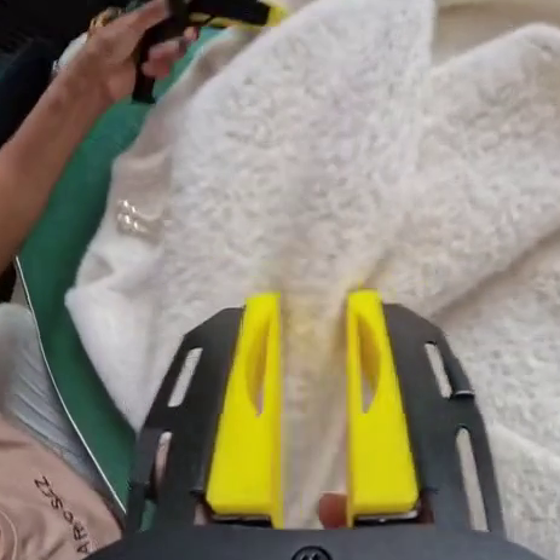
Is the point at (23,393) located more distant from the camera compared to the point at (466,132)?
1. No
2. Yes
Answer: 2
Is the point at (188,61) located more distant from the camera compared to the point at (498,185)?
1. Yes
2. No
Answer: 1
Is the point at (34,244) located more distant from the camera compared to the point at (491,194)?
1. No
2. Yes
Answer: 2
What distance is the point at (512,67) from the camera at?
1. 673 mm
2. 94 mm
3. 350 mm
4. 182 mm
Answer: 4
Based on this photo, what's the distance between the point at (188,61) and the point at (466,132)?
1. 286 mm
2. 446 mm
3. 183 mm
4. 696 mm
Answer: 2
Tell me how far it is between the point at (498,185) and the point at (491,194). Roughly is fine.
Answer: 7 mm
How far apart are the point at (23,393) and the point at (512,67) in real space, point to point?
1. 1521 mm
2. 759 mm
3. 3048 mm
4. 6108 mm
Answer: 2
